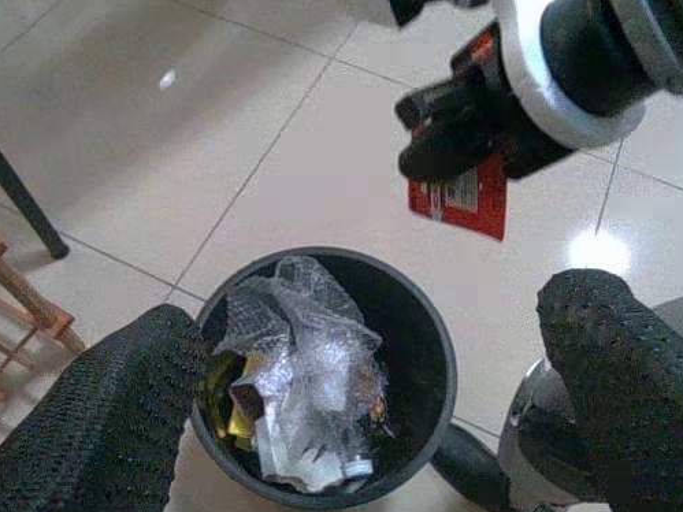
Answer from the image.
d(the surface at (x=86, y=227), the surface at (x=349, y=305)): 482 mm.
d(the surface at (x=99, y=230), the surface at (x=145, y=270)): 104 mm.
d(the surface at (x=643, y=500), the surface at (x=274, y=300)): 497 mm.
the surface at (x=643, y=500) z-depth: 70 mm.
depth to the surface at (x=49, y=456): 60 mm.
